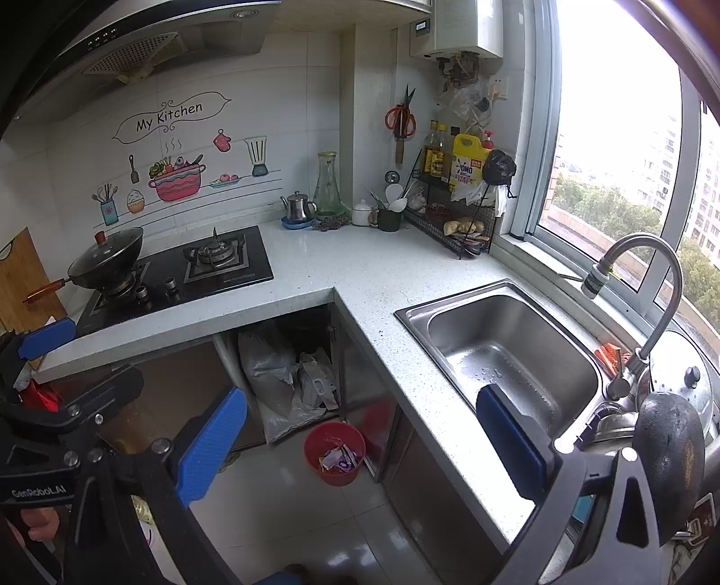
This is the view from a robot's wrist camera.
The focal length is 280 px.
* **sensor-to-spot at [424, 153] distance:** 35.7 inches.
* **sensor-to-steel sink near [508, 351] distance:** 28.9 inches.
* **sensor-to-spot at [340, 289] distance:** 26.3 inches.
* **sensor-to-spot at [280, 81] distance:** 27.6 inches.
